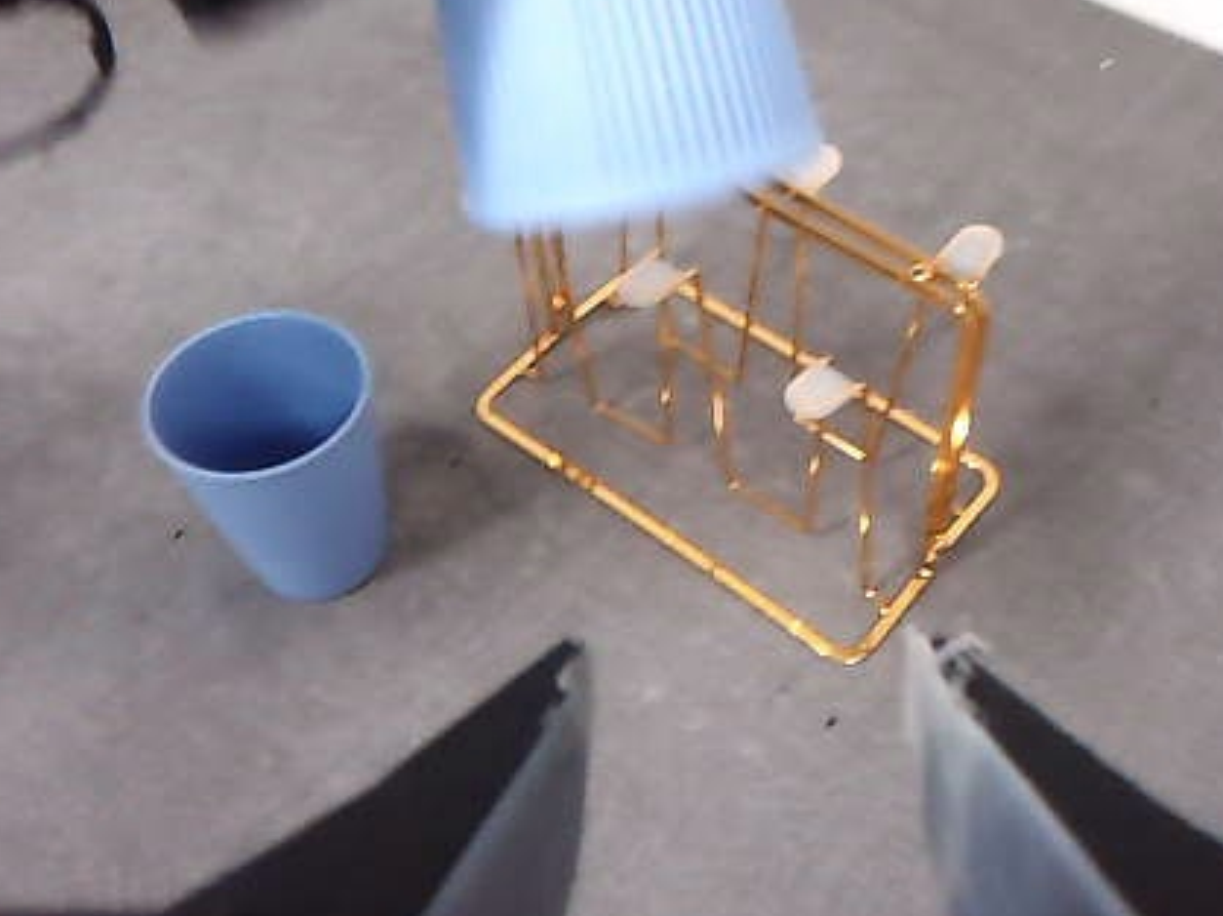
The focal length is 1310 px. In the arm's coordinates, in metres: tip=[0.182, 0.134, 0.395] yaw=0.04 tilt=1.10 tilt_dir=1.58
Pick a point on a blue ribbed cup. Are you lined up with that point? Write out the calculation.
Blue ribbed cup: at (627, 83)
Going straight down, the gripper lands: below the image
Error right in the image ≈ -0.028 m
Error up in the image ≈ 0.161 m
Image right, in the arm's axes = (cos(yaw), sin(yaw)) = (cos(0.04), sin(0.04)) = (0.999, 0.040)
Image up, in the arm's axes = (-sin(yaw), cos(yaw)) = (-0.040, 0.999)
Move = error right · image right + error up · image up = -0.028 · (0.999, 0.040) + 0.161 · (-0.040, 0.999) = (-0.034, 0.160) m
New position = tip + move = (0.182, 0.134) + (-0.034, 0.160) = (0.148, 0.294) m
Length of the move = √((-0.034)² + 0.160²) = 0.164 m
Lined up (within 0.02 m)? 0.164 ≥ 0.02, so no
